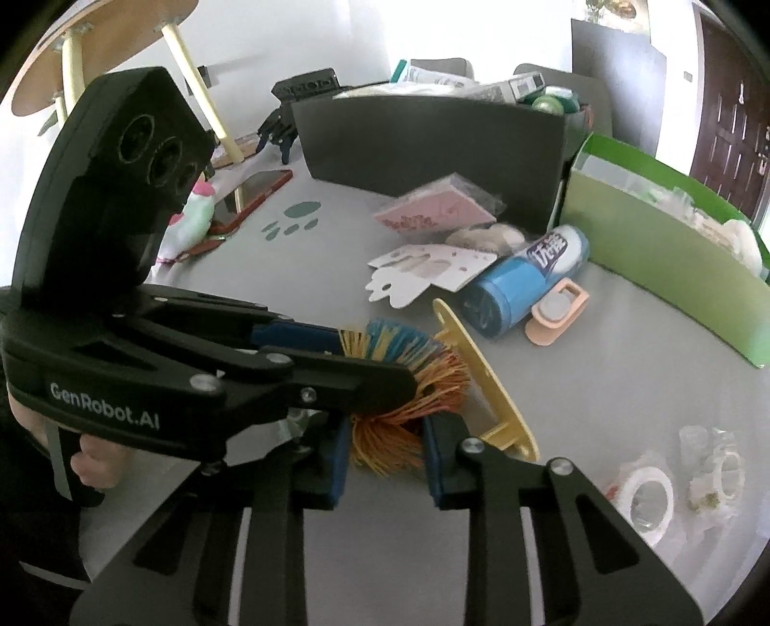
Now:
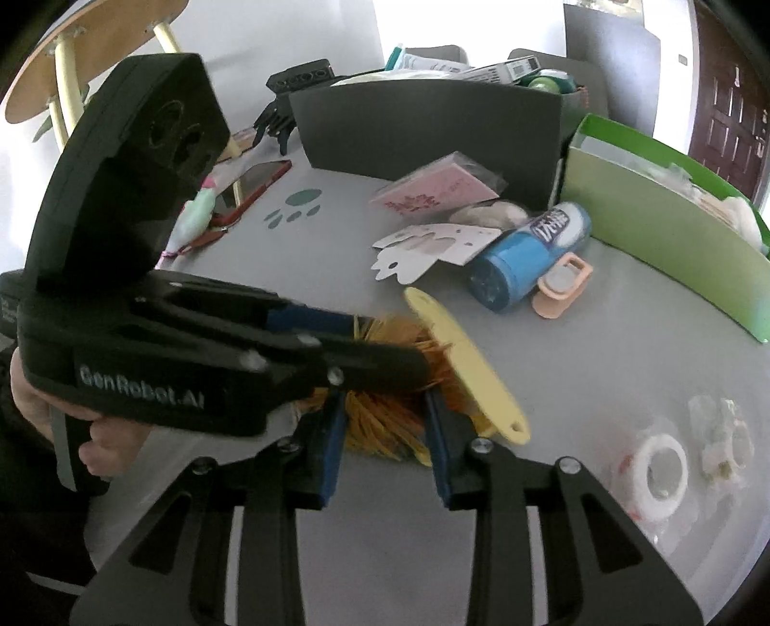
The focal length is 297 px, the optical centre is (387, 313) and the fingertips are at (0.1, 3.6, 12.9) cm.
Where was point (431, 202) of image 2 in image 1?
[429, 223]
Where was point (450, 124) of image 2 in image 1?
[451, 143]
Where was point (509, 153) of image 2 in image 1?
[509, 174]
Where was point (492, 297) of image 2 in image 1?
[484, 323]
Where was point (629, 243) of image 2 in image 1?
[628, 267]
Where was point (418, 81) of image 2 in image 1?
[420, 97]
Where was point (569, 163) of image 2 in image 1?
[570, 186]
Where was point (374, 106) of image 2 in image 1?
[375, 120]
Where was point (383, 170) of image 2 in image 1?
[383, 185]
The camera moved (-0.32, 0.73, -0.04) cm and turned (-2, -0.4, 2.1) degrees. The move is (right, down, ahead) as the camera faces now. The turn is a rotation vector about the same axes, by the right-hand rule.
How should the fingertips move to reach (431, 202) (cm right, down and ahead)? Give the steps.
In image 1: (429, 223)
Lens distortion: small
Corrected for the turn = (429, 223) rotated by (2, 0.4, -2.1) degrees = (428, 210)
Shift in y = 210 - 202 = 8 px, too small to triangulate
Estimated depth ≈ 19.9 cm
Right of the camera ≈ 3.2 cm
Down from the camera ≈ -7.9 cm
From the fingertips = (right, down, depth) - fingertips = (3.2, -7.9, 19.9) - (0.1, 3.6, 12.9) = (3.1, -11.5, 7.0) cm
Between the fingers? no
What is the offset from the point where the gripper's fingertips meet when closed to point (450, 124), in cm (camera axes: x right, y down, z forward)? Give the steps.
In image 1: (451, 143)
Lens distortion: too large to triangulate
Estimated depth ≈ 20.6 cm
Right of the camera ≈ 5.2 cm
Down from the camera ≈ -15.6 cm
From the fingertips = (right, down, depth) - fingertips = (5.2, -15.6, 20.6) - (0.1, 3.6, 12.9) = (5.1, -19.2, 7.7) cm
Between the fingers? no
